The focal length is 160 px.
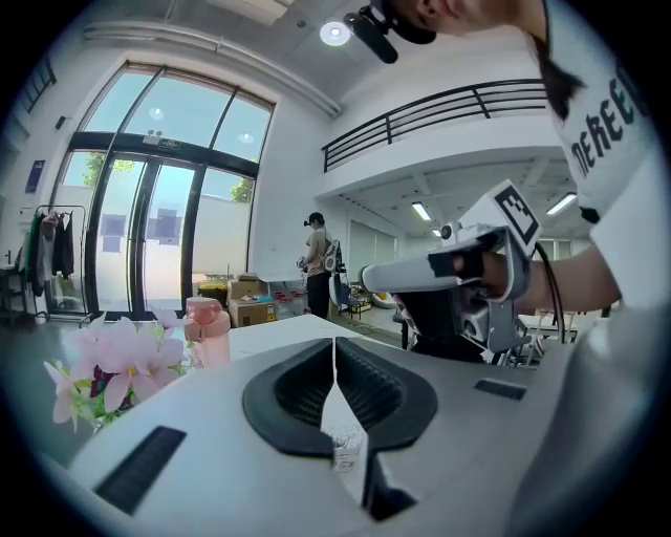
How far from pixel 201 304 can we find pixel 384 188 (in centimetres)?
339.5

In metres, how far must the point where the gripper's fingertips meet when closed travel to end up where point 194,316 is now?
0.25

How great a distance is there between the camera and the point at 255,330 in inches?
19.83

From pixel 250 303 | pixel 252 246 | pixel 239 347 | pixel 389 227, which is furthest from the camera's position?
pixel 389 227

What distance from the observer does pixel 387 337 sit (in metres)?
2.53

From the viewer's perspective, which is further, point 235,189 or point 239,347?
point 235,189

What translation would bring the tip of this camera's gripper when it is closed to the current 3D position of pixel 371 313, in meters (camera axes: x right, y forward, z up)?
(0.986, 3.762, -1.212)

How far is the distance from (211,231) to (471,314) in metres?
2.86

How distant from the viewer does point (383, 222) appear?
5052 millimetres

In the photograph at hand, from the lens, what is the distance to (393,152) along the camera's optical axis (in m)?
1.92

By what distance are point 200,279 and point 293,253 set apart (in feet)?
5.20

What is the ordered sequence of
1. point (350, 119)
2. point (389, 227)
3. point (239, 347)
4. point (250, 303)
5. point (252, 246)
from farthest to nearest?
point (389, 227) → point (350, 119) → point (252, 246) → point (250, 303) → point (239, 347)

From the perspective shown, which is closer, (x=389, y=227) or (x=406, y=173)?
(x=406, y=173)

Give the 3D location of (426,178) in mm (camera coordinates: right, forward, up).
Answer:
(1616, 2310, 1470)

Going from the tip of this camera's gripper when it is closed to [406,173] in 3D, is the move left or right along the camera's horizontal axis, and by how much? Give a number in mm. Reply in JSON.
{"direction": "right", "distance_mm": 1065}

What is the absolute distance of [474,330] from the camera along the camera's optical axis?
0.349ft

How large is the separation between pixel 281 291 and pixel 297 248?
90.3 centimetres

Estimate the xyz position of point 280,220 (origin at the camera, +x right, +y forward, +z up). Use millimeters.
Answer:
(-904, 2614, 744)

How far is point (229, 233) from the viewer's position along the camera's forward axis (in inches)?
89.23

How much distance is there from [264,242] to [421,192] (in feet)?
10.42

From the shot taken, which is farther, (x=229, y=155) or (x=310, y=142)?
(x=310, y=142)

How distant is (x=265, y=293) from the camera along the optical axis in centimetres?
210.4

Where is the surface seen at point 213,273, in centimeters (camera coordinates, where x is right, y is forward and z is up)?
(-186.2, 212.7, -15.0)

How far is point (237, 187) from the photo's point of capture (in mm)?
2287

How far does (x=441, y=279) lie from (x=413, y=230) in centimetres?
659.3

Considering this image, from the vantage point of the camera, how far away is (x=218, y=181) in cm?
206.0

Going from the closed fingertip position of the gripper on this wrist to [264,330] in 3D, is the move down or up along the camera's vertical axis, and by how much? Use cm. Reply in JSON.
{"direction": "down", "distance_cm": 18.8}
